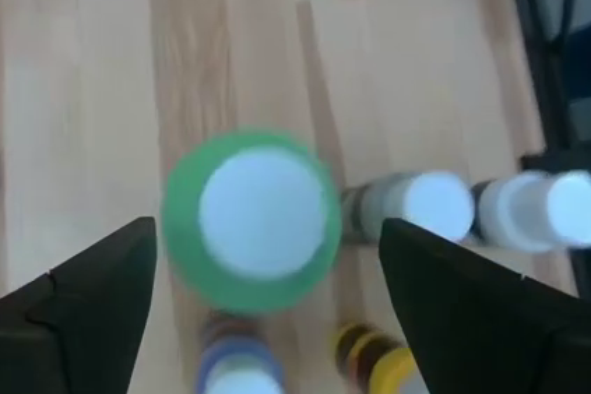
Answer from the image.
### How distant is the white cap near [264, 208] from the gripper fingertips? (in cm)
1.9 centimetres

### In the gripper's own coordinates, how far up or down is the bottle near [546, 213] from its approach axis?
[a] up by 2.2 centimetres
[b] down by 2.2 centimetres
b

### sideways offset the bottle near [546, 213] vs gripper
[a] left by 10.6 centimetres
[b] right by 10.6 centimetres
b

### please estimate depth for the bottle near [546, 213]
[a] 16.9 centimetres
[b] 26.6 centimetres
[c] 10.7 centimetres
a

